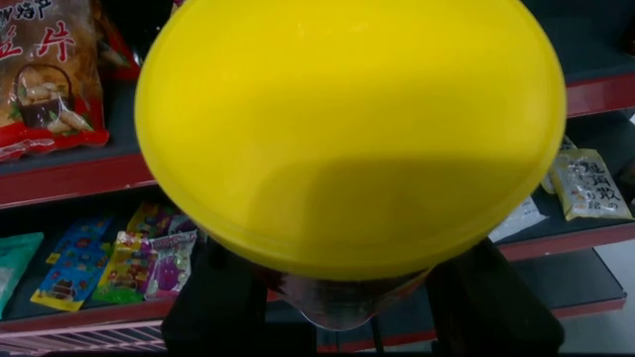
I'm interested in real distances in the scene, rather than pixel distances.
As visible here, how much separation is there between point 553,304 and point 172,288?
3.510ft

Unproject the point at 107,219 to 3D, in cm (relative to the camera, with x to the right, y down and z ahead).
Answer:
(-54.8, 8.9, 83.5)

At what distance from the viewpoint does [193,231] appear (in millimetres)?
731

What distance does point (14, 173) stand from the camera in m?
0.373

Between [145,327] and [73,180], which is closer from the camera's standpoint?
[73,180]

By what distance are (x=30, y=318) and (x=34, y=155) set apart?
2.150 feet

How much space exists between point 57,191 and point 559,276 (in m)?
1.283

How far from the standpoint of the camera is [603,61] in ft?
1.224

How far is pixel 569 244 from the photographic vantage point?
2.294 ft

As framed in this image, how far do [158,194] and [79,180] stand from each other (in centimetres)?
49.2

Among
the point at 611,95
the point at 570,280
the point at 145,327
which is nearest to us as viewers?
the point at 611,95

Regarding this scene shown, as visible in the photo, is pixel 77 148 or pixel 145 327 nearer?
pixel 77 148

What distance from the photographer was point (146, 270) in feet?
2.365

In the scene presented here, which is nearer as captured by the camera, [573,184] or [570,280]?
[573,184]

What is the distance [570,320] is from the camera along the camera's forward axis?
3.311 feet

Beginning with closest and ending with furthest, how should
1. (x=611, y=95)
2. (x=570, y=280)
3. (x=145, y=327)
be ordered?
(x=611, y=95), (x=145, y=327), (x=570, y=280)

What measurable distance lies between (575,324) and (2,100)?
1.432 metres

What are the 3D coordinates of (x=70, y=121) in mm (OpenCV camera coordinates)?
(-285, -74, 369)

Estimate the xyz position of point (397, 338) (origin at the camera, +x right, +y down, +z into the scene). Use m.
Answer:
(0.232, 0.450, 0.945)

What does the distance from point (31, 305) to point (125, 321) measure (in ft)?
0.921

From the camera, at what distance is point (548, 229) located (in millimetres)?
692

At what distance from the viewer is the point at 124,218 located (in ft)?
2.715

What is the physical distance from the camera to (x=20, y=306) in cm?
79.9
